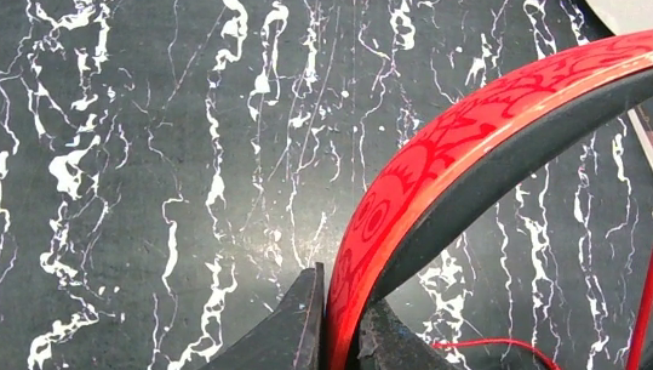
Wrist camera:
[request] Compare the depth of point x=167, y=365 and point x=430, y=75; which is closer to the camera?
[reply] point x=167, y=365
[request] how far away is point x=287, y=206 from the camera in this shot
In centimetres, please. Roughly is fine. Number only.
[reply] 48
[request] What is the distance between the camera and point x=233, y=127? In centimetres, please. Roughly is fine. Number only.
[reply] 49
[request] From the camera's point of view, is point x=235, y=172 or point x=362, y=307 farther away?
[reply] point x=235, y=172
